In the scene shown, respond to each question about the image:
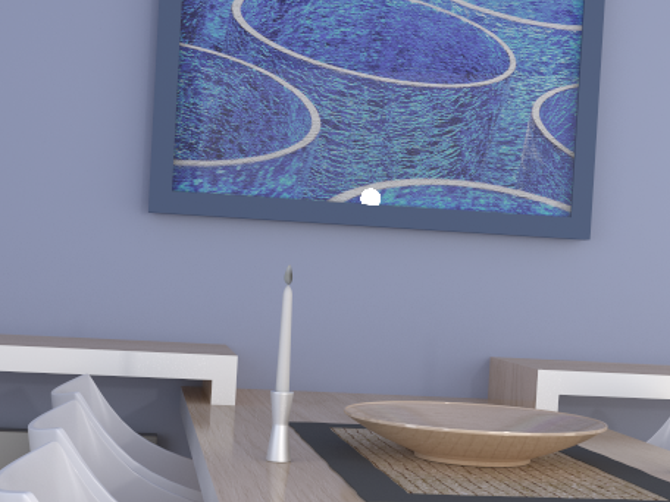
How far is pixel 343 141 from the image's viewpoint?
11.9 ft

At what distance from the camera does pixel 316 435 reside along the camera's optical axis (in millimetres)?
2657

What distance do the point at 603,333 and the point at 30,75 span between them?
178cm

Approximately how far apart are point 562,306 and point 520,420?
1.23 meters

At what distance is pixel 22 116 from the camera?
3569 mm

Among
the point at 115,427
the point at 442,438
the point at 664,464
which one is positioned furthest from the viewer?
the point at 115,427

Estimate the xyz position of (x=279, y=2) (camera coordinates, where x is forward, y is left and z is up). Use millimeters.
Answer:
(3605, 150, 680)

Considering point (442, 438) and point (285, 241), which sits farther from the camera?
point (285, 241)

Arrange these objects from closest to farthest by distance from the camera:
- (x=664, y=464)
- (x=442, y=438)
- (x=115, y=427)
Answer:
(x=442, y=438)
(x=664, y=464)
(x=115, y=427)

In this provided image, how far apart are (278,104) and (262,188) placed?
234 millimetres

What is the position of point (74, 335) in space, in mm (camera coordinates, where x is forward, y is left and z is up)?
(3582, 716, -233)

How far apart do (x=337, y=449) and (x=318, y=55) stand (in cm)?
149

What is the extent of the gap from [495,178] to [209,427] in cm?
134

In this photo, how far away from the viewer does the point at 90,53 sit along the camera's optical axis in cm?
360

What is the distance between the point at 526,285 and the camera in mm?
3772

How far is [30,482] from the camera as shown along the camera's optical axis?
5.84 ft

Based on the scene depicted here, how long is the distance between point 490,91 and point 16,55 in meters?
1.30

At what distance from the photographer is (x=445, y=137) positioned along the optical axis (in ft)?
12.0

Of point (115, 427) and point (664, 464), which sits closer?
point (664, 464)

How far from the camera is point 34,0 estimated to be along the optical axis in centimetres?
358

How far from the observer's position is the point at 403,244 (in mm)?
3720

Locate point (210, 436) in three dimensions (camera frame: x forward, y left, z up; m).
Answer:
(2.57, 0.25, -0.37)

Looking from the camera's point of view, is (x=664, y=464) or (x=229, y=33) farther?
(x=229, y=33)
